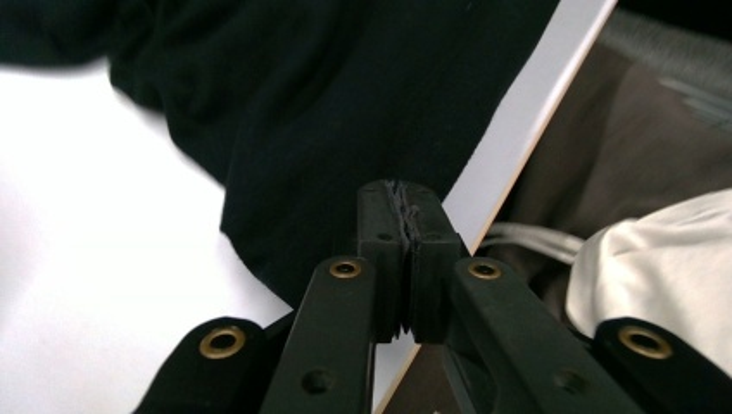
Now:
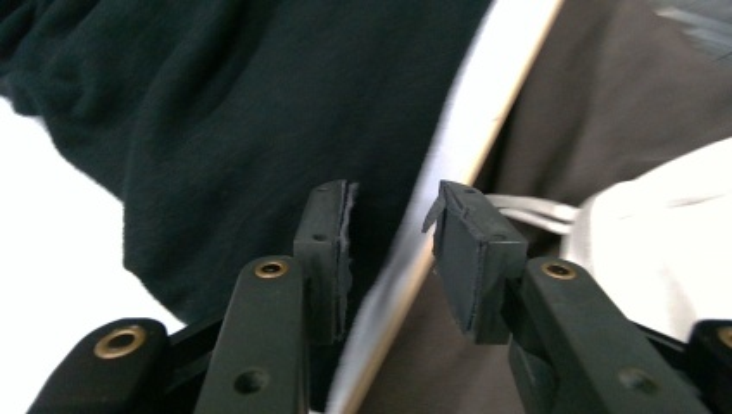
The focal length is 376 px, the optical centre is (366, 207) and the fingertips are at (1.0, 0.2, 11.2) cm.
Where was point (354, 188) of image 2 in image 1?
[402, 188]
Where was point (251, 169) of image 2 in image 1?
[325, 165]
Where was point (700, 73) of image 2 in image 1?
[694, 135]
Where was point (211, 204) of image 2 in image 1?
[291, 188]
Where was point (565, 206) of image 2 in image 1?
[574, 238]
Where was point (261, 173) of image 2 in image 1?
[332, 168]
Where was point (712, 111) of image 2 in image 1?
[703, 168]
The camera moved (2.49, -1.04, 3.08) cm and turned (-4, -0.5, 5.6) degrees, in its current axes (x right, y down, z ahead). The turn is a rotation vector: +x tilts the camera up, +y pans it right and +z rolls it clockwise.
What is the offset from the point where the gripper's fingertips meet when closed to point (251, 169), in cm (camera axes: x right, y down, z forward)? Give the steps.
Match in image 1: (325, 165)
Lens distortion: small
Corrected for the turn = (325, 165) rotated by (4, 0.5, -5.6) degrees = (323, 142)
Shift in x = 323 - 251 = 72 px
Pixels from centre = 323 - 366 = -43 px
Depth = (focal length * move right - pixels from centre * move ahead) / shift = (376 * 2.49 - (-43) * 3.08) / 72 = (936.24 - (-132.44)) / 72 = 1068.68 / 72 = 14.8 cm
Right of the camera = (x - centre x) * depth / focal length = (251 - 366) * 14.8 / 376 = -4.5 cm
Down from the camera = (y - centre y) * depth / focal length = (169 - 207) * 14.8 / 376 = -1.5 cm
Offset = (right, down, depth) - fingertips = (-4.5, -1.5, 14.8) - (1.0, 0.2, 11.2) = (-5.5, -1.7, 3.6) cm
Between the fingers? no
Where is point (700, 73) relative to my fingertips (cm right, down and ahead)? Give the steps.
Match in image 1: (694, 135)
Lens distortion: small
Corrected for the turn = (694, 135) rotated by (4, 0.5, -5.6) degrees = (696, 74)
Shift in x = 696 - 700 = -4 px, too small to triangulate
Depth by eye: about 23.2 cm
Right of the camera: about 20.8 cm
Down from the camera: about -8.4 cm
Offset = (right, down, depth) - fingertips = (20.8, -8.4, 23.2) - (1.0, 0.2, 11.2) = (19.8, -8.6, 12.0) cm
Between the fingers? no
